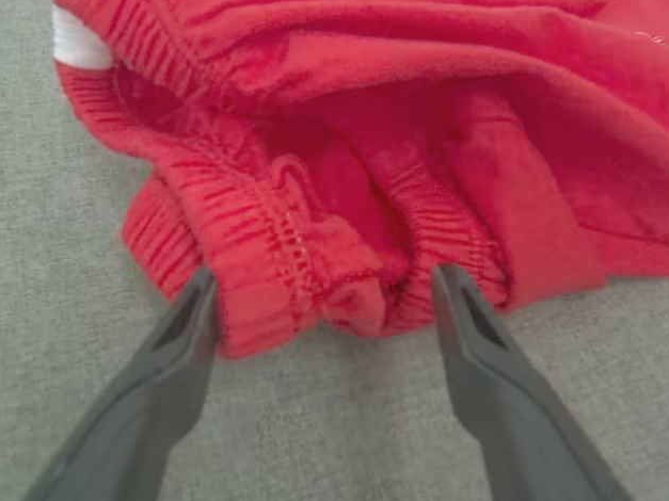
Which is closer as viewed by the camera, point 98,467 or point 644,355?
point 98,467

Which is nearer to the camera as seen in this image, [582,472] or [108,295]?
[582,472]

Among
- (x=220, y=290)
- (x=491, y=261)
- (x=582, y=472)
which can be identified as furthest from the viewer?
(x=491, y=261)

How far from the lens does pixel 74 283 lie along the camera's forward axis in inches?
5.13

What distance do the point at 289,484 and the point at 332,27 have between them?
0.323 feet

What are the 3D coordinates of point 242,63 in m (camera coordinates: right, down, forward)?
(-0.019, -0.039, 0.106)

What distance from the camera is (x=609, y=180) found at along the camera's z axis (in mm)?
140

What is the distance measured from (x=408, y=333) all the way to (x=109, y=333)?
0.240ft

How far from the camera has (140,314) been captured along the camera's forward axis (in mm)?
128

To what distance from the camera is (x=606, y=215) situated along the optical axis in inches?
5.67

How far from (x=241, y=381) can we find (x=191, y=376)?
0.141ft

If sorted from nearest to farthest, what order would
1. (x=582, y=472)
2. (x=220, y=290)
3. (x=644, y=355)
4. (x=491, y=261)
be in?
(x=582, y=472), (x=220, y=290), (x=491, y=261), (x=644, y=355)

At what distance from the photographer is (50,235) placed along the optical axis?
5.38 inches

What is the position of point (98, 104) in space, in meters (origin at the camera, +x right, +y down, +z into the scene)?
(-0.059, -0.036, 0.127)

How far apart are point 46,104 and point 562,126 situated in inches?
6.00

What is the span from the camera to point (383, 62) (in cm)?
10.7

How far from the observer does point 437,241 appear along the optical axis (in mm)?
117

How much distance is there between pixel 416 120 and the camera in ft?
0.416

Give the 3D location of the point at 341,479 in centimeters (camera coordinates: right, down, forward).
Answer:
(0.1, 5.0, 11.6)

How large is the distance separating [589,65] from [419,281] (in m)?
0.079

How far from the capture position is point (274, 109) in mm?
112

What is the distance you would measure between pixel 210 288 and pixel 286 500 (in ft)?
0.167

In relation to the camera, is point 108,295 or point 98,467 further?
point 108,295
